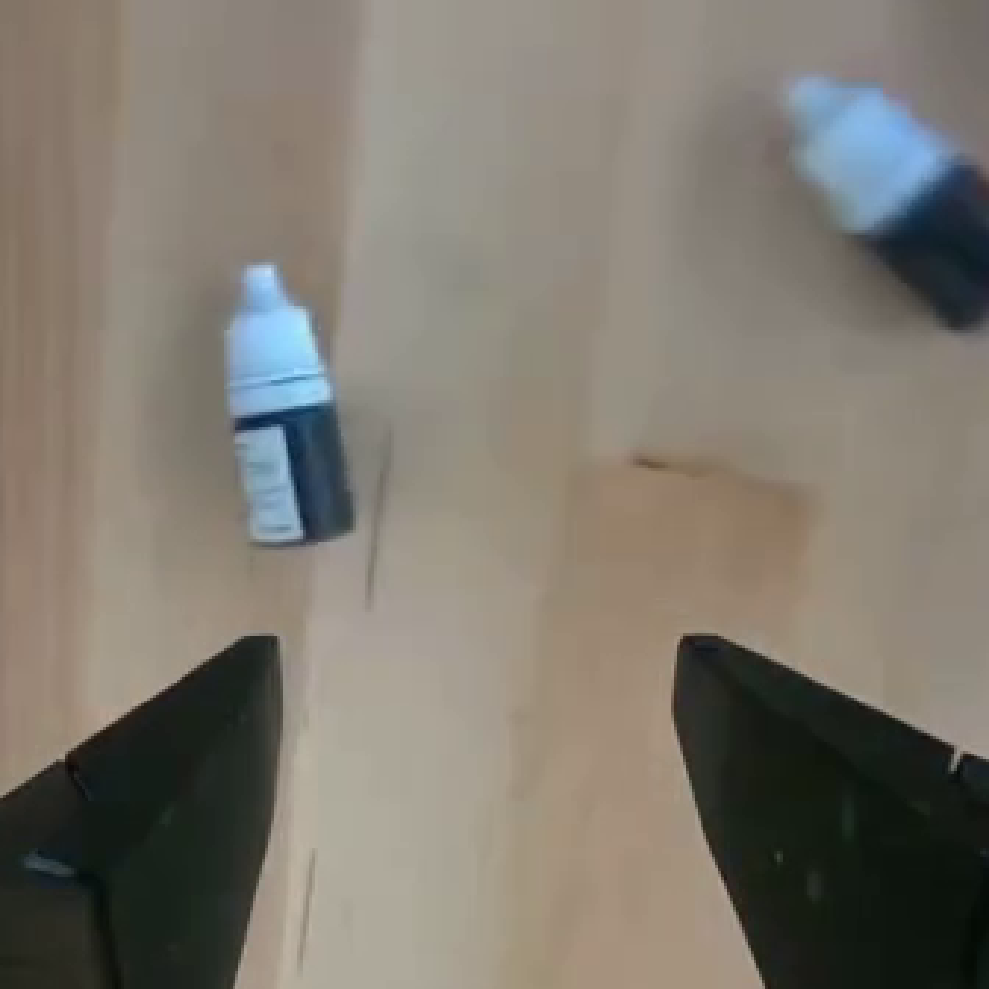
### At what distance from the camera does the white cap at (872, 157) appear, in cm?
14.8 cm

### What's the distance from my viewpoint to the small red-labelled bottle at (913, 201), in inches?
5.8 in

